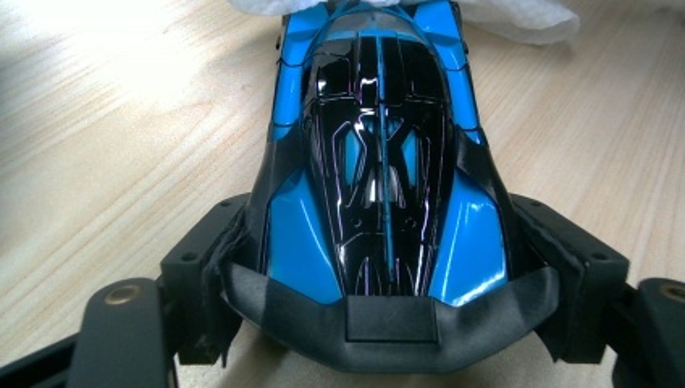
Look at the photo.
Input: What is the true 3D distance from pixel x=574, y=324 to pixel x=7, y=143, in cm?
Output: I'd say 18.1 centimeters.
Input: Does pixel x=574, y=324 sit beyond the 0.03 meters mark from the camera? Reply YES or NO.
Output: YES
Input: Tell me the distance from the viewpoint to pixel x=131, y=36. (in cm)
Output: The depth is 15.8 centimeters.
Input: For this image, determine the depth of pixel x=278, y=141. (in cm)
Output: 8.6 centimeters from the camera.
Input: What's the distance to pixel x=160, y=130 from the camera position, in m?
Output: 0.131 meters, roughly.
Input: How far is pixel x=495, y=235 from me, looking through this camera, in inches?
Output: Roughly 2.9 inches.
